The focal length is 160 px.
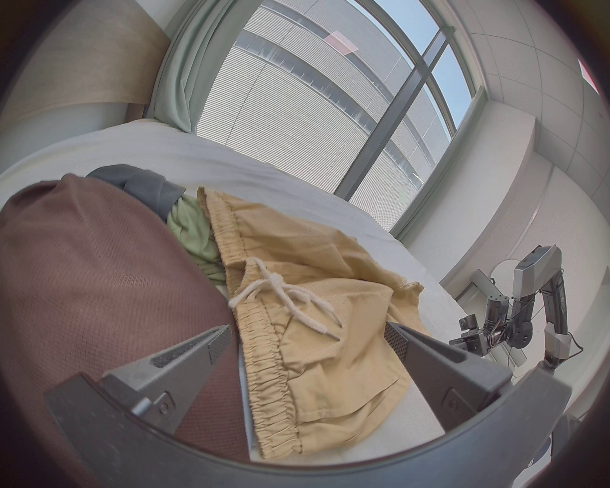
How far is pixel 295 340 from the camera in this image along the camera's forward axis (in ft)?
0.428

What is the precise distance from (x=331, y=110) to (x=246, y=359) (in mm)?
1436

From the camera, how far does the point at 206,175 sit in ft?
1.142

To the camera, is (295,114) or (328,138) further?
(328,138)

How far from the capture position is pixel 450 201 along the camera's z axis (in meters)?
1.540

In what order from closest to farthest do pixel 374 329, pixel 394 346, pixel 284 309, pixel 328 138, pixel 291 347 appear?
pixel 394 346 → pixel 291 347 → pixel 284 309 → pixel 374 329 → pixel 328 138

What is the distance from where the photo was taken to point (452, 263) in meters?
1.497

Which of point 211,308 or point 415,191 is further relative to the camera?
point 415,191

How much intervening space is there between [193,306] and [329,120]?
140.1cm

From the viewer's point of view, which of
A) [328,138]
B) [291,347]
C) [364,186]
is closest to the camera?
[291,347]

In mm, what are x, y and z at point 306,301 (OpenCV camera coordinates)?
(2, 59, 166)

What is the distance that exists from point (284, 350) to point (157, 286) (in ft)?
0.373

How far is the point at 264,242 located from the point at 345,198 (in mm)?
1408

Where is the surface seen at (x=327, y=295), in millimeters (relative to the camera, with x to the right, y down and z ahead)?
(29, 64, 199)

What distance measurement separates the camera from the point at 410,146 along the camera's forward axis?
1.336 meters

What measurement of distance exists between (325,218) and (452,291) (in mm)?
2415

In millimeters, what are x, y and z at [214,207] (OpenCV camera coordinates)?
(-109, -45, 183)

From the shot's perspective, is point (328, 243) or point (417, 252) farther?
point (417, 252)

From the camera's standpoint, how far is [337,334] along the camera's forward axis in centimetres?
15.4

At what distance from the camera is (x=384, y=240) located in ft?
3.003

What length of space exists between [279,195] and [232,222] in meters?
0.370

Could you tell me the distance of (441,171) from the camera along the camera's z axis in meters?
1.515

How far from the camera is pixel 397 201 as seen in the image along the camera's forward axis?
172.5 cm
